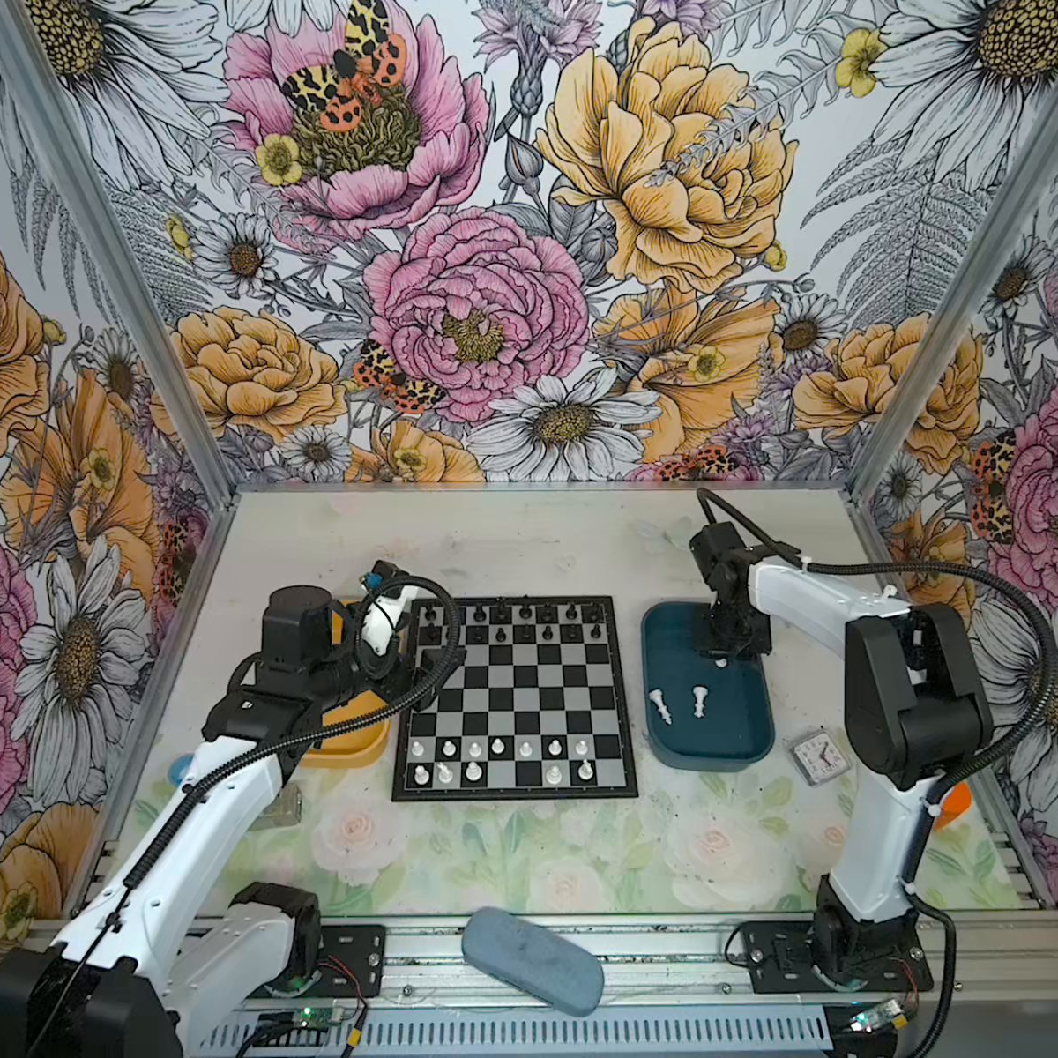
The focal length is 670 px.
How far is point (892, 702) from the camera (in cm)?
52.7
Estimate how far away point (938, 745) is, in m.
0.53
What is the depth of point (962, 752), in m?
0.54
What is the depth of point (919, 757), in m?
0.53
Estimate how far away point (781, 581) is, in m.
0.68
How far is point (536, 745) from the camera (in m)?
0.89
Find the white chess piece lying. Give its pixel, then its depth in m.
(655, 692), 0.953 m
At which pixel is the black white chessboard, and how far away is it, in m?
(532, 708), 0.937 m
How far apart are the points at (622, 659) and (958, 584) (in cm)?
52.3
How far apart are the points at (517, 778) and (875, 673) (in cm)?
48.8
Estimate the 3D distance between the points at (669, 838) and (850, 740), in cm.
34.9
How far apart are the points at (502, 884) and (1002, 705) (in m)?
0.72
